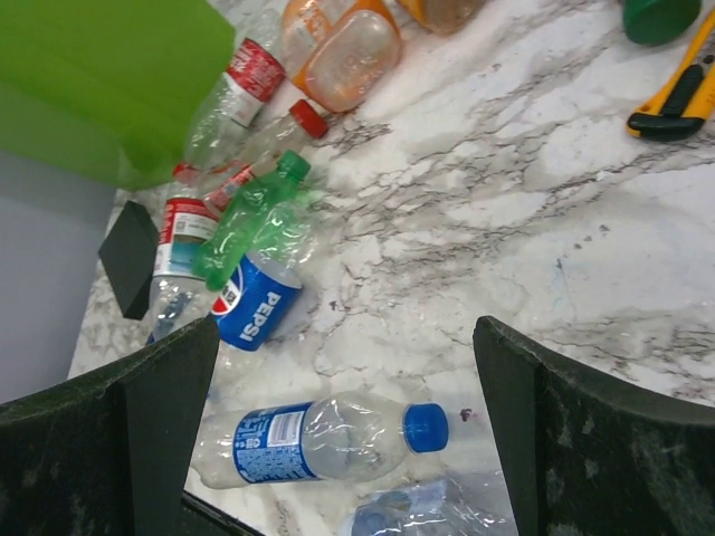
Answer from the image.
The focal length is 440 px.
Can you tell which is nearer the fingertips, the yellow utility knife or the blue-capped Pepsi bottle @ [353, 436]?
The blue-capped Pepsi bottle.
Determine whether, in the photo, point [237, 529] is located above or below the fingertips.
Below.
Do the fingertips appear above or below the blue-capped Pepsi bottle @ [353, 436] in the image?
Above.
